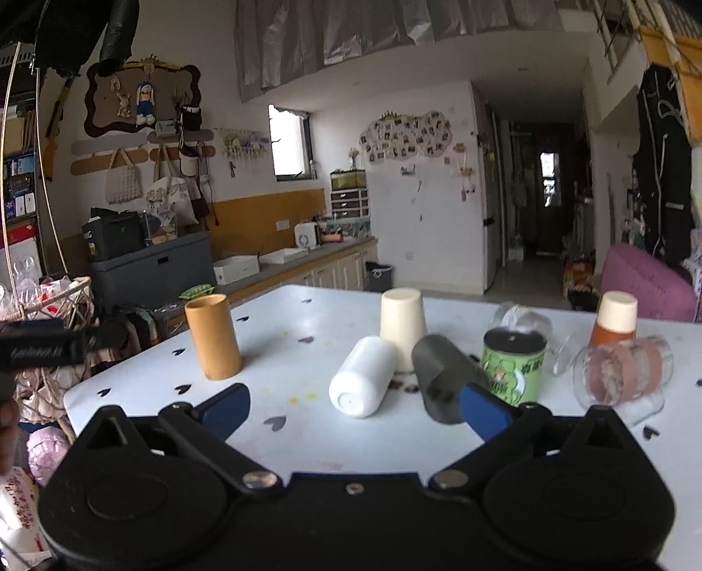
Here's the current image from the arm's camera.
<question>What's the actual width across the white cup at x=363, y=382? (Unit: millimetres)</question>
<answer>About 56 millimetres.</answer>
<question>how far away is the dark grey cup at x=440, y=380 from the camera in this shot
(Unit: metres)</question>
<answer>About 0.298 metres.</answer>
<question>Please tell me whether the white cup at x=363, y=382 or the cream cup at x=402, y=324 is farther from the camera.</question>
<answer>The cream cup.</answer>
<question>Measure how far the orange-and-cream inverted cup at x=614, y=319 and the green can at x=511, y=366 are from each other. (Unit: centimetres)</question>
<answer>About 17.5 centimetres.</answer>
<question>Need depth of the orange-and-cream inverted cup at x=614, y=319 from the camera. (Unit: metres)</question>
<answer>About 0.315 metres.</answer>
